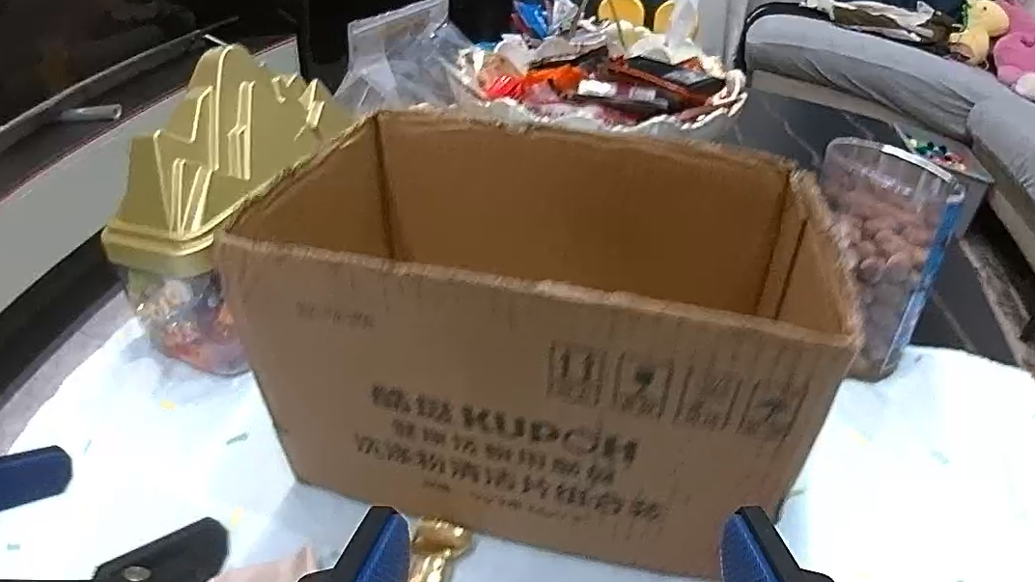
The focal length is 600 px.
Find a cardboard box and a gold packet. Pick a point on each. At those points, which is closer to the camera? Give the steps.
Cardboard box: pixel (548, 337), depth ≈ 18.5 cm
Gold packet: pixel (441, 541), depth ≈ 26.8 cm
Comparison: 18.5 < 26.8
Closer: cardboard box
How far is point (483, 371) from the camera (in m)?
0.201
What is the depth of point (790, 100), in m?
0.932
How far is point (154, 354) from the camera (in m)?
0.363
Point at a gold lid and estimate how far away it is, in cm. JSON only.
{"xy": [243, 124], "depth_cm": 32.4}
